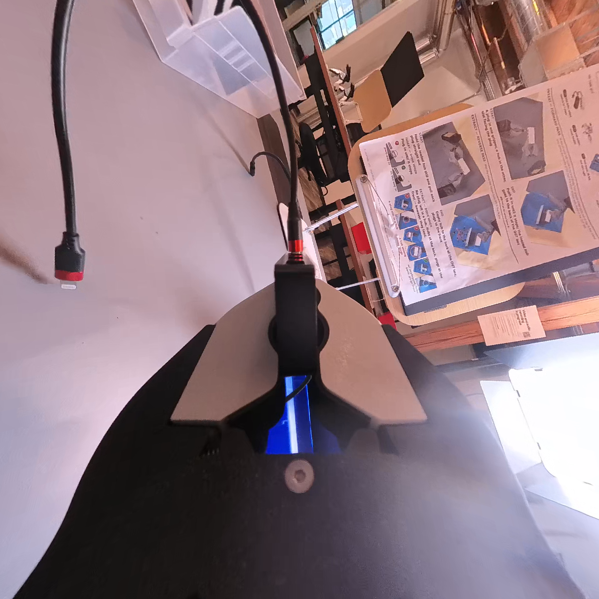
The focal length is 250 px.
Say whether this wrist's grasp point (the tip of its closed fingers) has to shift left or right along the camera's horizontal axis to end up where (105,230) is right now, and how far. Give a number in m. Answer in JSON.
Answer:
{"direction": "left", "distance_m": 0.129}

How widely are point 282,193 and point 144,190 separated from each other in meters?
0.348

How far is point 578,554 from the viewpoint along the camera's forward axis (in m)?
3.475

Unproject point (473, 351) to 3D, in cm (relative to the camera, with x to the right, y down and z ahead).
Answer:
(201.5, 60.5, 291.2)

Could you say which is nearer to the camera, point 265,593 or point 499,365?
point 265,593

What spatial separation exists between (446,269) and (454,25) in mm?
5950

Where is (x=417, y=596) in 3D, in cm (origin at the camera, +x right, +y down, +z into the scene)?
(1.7, 4.3, 3.6)

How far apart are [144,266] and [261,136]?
0.434 metres

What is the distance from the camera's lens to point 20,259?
0.409 feet

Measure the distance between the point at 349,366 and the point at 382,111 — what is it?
2267 millimetres

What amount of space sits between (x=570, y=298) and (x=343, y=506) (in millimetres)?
4810

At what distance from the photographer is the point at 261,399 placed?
68 mm

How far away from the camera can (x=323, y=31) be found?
14.363 ft

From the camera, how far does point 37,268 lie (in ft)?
0.426

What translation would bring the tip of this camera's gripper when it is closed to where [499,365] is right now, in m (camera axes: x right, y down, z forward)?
(0.457, 0.160, 0.430)

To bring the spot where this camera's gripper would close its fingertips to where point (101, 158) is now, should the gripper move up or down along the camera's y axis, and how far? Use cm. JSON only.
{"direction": "up", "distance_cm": 9.1}

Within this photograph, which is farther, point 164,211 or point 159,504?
point 164,211

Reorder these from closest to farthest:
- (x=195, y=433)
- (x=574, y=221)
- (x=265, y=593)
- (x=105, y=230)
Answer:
1. (x=265, y=593)
2. (x=195, y=433)
3. (x=105, y=230)
4. (x=574, y=221)

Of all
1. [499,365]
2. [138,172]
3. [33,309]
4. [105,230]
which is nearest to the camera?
[33,309]

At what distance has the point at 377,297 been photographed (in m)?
1.879

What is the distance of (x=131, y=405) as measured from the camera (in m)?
0.067

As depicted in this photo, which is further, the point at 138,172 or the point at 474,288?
the point at 474,288

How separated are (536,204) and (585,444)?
42.4 centimetres

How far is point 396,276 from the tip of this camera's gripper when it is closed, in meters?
0.323

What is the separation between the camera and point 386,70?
1.720 meters

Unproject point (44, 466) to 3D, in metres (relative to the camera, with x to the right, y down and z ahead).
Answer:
(-0.114, 0.075, 0.113)

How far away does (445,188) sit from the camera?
0.423 meters
